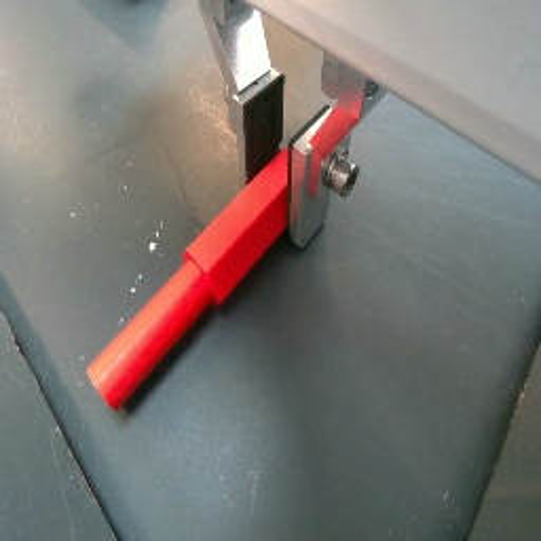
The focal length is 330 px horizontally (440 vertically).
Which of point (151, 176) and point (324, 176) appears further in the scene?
point (151, 176)

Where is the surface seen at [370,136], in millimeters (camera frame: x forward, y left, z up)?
(172, -56, 53)

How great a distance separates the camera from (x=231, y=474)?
0.358 feet

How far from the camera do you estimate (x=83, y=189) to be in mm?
162

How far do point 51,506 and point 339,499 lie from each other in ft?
0.28

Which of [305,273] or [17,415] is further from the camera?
[305,273]

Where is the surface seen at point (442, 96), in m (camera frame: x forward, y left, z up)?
(0.062, -0.034, 0.025)

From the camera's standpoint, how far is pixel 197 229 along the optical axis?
0.15 metres

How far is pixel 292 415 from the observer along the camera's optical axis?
117 millimetres

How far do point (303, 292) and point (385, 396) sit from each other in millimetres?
43

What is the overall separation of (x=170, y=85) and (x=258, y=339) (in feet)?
0.43

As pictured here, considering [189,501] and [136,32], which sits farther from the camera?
[136,32]

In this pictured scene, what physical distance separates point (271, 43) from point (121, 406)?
17.9cm

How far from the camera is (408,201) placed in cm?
15.4

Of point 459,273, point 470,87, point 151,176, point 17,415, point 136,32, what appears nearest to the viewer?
point 470,87

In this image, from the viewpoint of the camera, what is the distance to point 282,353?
0.412 ft

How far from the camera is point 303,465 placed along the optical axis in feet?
0.36

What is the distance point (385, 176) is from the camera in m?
0.16

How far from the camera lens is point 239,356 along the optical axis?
12.6 centimetres

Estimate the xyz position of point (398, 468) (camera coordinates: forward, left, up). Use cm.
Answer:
(10.9, -4.5, -4.9)

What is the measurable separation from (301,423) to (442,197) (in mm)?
105

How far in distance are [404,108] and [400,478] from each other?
14.2 centimetres

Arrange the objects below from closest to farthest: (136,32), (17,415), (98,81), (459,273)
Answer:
1. (17,415)
2. (459,273)
3. (98,81)
4. (136,32)
